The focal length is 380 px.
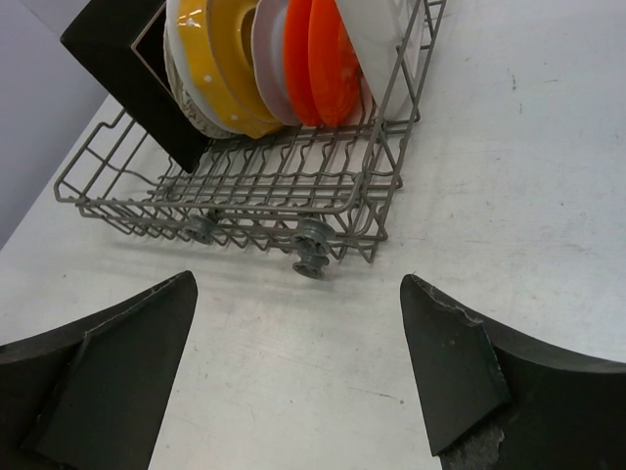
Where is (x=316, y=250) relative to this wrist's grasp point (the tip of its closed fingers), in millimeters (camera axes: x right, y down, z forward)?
(9, -10, 133)

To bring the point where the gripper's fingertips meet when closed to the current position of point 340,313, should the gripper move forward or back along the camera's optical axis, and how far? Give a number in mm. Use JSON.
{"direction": "forward", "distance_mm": 182}

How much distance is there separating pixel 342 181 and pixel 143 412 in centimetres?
33.1

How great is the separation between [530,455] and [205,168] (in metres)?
0.515

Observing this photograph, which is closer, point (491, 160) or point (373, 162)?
point (491, 160)

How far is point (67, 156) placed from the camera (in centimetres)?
81.4

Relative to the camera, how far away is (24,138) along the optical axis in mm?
761

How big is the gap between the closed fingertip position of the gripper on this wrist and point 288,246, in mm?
216

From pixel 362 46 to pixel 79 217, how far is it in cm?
54.5

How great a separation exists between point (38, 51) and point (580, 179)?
97.1 cm

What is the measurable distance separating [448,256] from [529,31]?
10.83 inches

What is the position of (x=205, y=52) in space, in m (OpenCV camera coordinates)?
(-0.103, -0.180, 0.363)

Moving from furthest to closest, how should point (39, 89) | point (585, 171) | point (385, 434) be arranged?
point (39, 89)
point (585, 171)
point (385, 434)

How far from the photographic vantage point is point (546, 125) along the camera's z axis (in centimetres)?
33.6

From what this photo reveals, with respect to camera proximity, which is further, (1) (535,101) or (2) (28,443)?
(1) (535,101)

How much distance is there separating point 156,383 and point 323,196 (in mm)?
306

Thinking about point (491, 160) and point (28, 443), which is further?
point (491, 160)

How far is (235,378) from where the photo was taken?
13.58 inches

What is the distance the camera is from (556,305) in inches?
10.32

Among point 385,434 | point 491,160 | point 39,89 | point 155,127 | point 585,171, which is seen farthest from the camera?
point 39,89

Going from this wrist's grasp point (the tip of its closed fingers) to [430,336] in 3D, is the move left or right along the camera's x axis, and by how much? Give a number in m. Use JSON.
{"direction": "right", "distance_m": 0.041}

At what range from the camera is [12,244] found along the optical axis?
2.273 feet

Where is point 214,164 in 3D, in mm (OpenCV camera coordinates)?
(-133, -104, 517)

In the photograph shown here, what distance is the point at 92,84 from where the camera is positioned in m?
0.871

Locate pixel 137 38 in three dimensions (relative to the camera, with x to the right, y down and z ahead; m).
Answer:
(-0.186, -0.213, 0.400)

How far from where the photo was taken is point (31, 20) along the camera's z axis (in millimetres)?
765

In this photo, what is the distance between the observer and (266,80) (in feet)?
1.299
